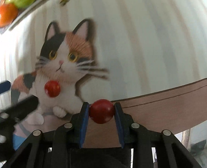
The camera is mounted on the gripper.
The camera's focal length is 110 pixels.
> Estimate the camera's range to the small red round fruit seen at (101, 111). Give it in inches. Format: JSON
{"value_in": 4.3}
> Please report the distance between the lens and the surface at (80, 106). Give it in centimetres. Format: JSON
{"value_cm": 16.9}
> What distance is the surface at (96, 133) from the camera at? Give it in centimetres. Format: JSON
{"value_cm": 17.1}
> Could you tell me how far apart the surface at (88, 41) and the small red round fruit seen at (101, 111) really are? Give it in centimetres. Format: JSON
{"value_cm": 10.8}
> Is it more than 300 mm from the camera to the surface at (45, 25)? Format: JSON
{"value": false}
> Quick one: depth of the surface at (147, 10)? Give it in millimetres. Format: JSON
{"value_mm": 129}
